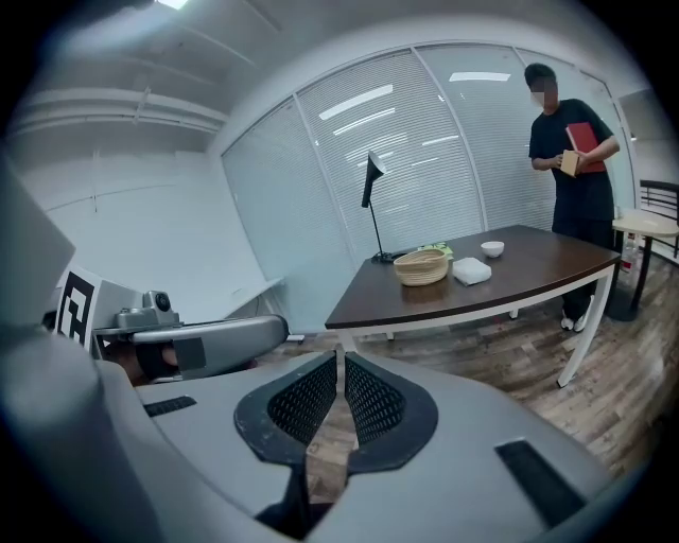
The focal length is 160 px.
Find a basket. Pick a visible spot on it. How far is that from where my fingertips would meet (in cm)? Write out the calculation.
Where the fingertips would meet: at (330, 347), depth ≈ 10.7 cm
Basket: at (425, 266), depth ≈ 50.6 cm
Forward = object depth − fingertip depth = 50.6 − 10.7 = 39.9 cm
Right of the fingertips ≈ 29.7 cm
Down from the fingertips ≈ -7.3 cm
Straight-line distance = √(forward² + right² + down²) = √(39.9² + 29.7² + (-7.3)²) = 50.3 cm
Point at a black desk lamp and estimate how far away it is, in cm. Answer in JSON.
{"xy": [376, 169], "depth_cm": 74.4}
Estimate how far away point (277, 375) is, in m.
0.072
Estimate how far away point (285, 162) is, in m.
1.213
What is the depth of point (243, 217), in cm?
153.8
